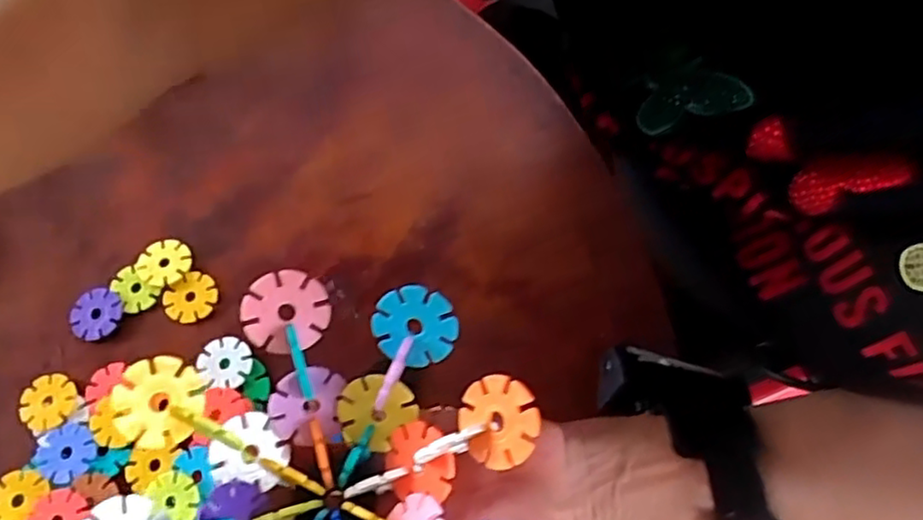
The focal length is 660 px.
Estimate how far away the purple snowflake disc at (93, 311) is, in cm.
40.7
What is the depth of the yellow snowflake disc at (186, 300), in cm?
40.8
